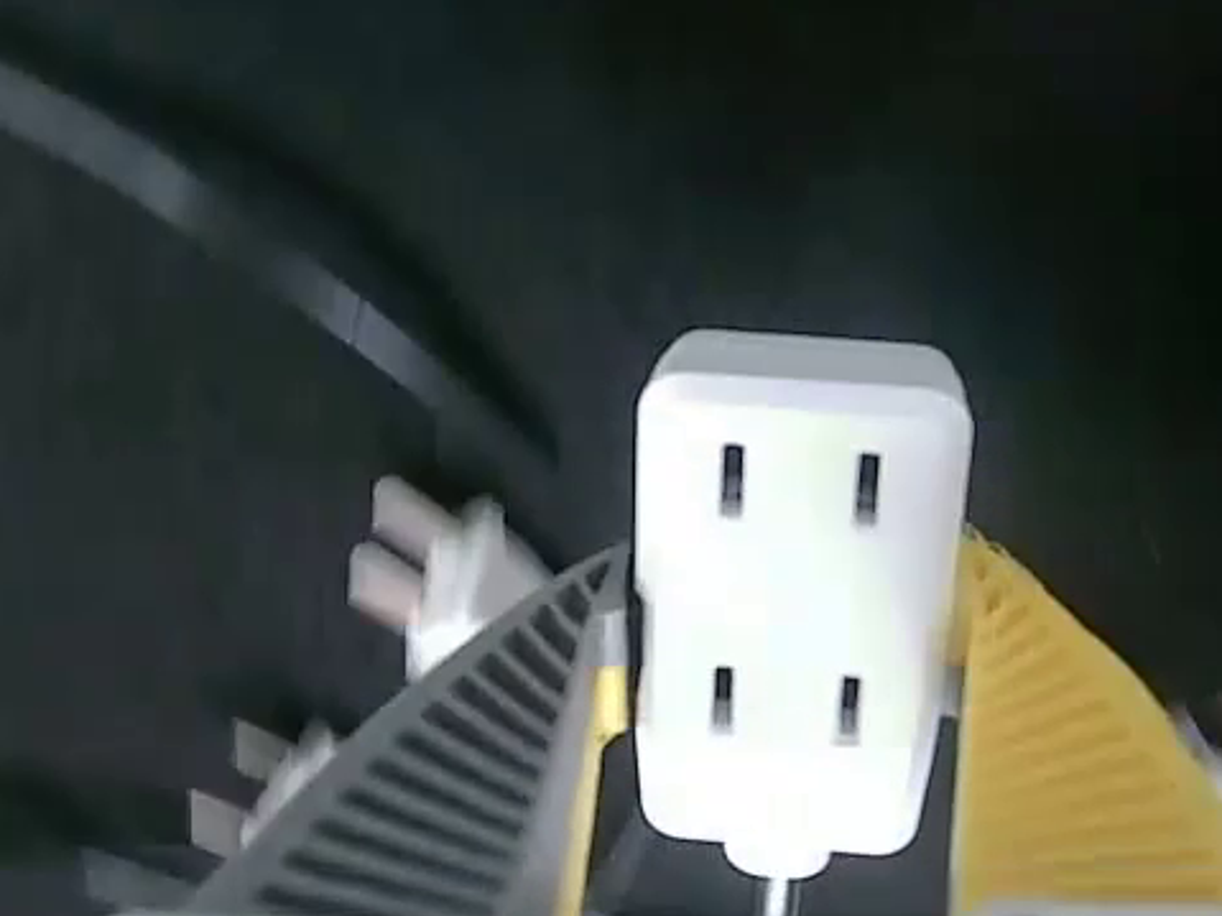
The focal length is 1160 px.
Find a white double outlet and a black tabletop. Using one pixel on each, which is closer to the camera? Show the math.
White double outlet: at (797, 445), depth ≈ 11.3 cm
Black tabletop: at (1179, 118), depth ≈ 16.2 cm
Compare the depths: 11.3 < 16.2
Closer to the camera: white double outlet
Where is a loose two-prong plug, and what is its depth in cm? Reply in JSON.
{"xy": [432, 557], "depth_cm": 18.0}
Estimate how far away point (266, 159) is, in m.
0.161
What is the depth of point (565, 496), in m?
0.188
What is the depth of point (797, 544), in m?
0.117
